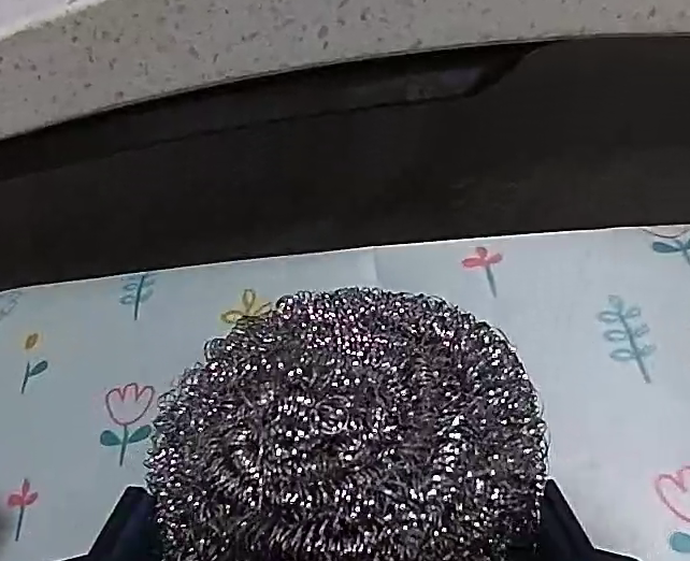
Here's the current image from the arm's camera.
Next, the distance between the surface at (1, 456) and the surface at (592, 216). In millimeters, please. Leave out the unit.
209
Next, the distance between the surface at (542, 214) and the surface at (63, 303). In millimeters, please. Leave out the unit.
165
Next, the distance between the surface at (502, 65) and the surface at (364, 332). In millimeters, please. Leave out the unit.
115
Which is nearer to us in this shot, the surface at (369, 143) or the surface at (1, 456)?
surface at (1, 456)
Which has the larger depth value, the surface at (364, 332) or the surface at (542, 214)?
surface at (542, 214)
